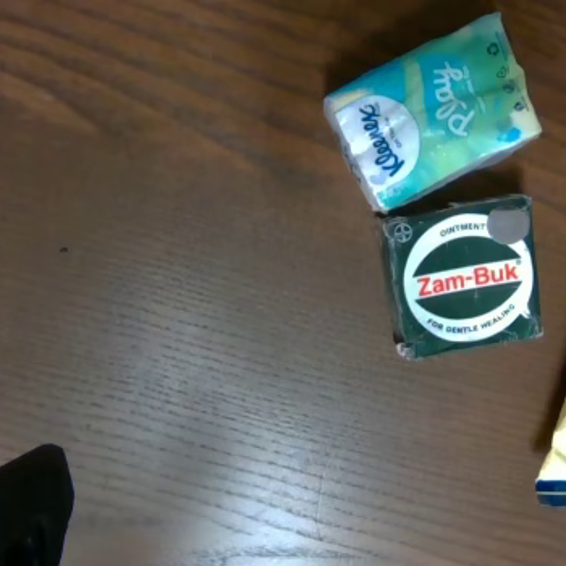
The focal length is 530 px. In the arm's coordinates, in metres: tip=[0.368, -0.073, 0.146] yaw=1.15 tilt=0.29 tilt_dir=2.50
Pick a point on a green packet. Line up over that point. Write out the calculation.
Green packet: pixel (432, 115)
Going straight down, the gripper lands at: (296, 306)
Offset right in the picture ≈ 0.051 m
Offset up in the picture ≈ 0.083 m
Picture right, in the arm's axes = (cos(yaw), sin(yaw)) = (cos(1.15), sin(1.15)) = (0.408, 0.913)
Picture up, in the arm's axes = (-sin(yaw), cos(yaw)) = (-0.913, 0.408)
Move = offset right × picture right + offset up × picture up = 0.051 × (0.408, 0.913) + 0.083 × (-0.913, 0.408) = (-0.055, 0.080) m
Target = tip + move = (0.368, -0.073) + (-0.055, 0.080) = (0.313, 0.007) m
Length of the move = √((-0.055)² + 0.080²) = 0.097 m
Already lined up (within 0.02 m)? 0.097 ≥ 0.02, so no
